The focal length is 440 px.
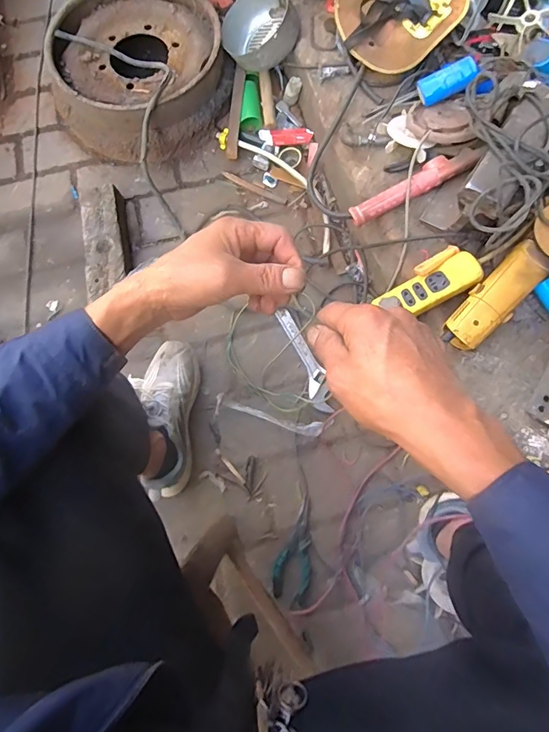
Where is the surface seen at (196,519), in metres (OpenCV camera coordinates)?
(-0.148, 0.265, 0.880)

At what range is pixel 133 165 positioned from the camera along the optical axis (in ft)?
3.146

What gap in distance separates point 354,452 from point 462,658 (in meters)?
0.491

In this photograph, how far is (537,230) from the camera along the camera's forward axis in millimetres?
693

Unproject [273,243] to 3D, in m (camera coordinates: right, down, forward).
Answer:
(-0.002, -0.104, 0.348)

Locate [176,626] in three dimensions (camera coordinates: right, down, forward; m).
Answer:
(-0.099, 0.244, 0.493)

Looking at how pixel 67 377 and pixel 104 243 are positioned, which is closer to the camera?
pixel 67 377

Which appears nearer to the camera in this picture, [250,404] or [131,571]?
[131,571]

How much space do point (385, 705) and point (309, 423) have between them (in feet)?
1.555

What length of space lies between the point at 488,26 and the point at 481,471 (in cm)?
99.4

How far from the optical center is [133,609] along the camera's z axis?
494mm

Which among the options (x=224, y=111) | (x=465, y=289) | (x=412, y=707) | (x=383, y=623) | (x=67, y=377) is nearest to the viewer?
(x=67, y=377)

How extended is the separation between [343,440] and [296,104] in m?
0.779

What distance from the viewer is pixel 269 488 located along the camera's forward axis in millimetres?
892

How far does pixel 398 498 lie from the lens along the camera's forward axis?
2.914 feet

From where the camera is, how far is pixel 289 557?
875mm

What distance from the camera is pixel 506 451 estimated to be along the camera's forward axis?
26.0 cm

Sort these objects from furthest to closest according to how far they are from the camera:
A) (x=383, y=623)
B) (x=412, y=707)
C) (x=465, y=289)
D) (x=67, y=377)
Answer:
(x=383, y=623)
(x=465, y=289)
(x=412, y=707)
(x=67, y=377)

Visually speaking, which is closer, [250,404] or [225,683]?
[225,683]

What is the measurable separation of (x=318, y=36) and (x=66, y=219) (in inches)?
28.32

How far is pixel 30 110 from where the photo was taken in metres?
0.994

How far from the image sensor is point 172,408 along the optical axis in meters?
0.816

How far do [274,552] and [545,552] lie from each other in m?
0.693
